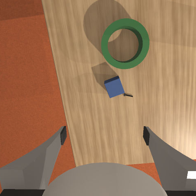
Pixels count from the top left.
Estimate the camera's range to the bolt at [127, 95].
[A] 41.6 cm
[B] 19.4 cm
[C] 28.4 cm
A
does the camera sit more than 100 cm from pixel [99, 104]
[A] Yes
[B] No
B
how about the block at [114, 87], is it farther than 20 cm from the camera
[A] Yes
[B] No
A
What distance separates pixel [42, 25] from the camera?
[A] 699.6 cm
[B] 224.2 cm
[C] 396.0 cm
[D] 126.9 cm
D
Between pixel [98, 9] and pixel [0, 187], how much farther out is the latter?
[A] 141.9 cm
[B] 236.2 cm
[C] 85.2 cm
A
